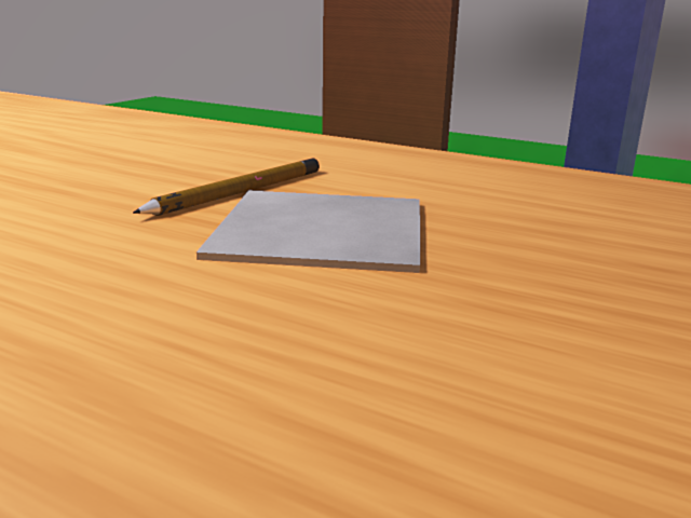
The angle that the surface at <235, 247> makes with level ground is 0°.
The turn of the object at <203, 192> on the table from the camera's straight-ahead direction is 39°.
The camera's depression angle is 22°.
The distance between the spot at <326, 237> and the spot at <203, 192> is 9 cm.
